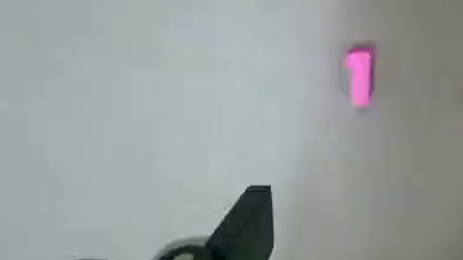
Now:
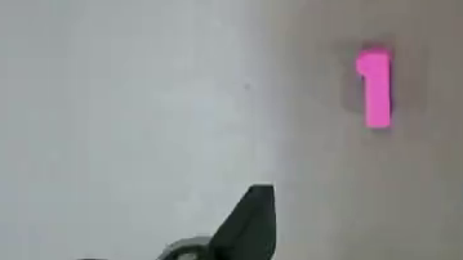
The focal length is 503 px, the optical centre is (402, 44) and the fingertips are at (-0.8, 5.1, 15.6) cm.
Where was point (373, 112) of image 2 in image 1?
[357, 98]
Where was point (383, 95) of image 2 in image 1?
[365, 85]
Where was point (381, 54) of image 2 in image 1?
[363, 54]
